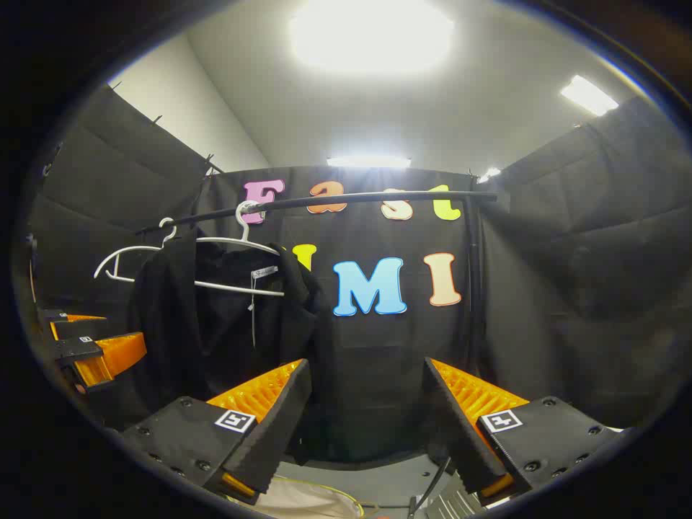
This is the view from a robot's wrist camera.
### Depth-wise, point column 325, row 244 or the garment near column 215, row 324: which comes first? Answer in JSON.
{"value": "garment near column 215, row 324"}

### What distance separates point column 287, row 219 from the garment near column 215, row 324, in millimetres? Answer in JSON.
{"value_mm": 950}

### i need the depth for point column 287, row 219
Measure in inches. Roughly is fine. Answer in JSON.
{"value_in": 49}

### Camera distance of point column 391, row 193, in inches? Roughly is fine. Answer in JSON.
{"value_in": 15}

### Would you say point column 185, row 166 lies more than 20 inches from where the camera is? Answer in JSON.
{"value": true}

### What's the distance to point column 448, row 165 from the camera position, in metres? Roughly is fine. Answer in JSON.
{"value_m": 2.62}

